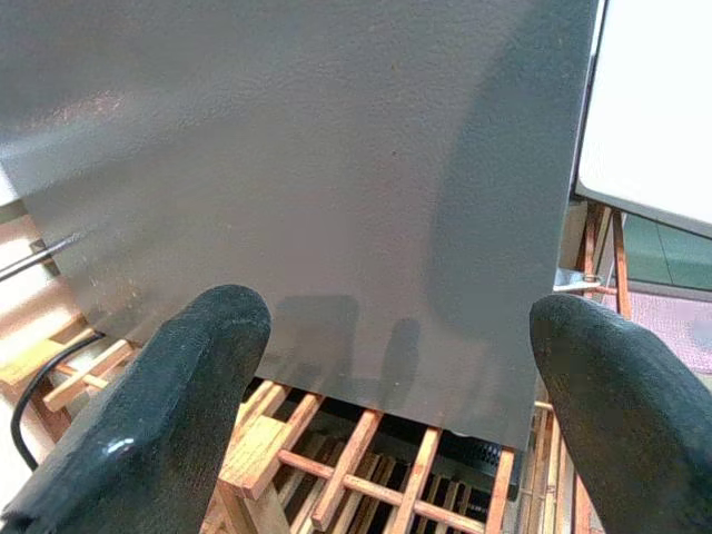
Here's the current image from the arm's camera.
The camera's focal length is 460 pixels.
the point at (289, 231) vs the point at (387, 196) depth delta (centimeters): 3.9
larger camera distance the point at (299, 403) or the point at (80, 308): point at (80, 308)
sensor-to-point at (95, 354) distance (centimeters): 44.1
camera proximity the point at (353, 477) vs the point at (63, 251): point at (353, 477)
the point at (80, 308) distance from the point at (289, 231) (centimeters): 29.4
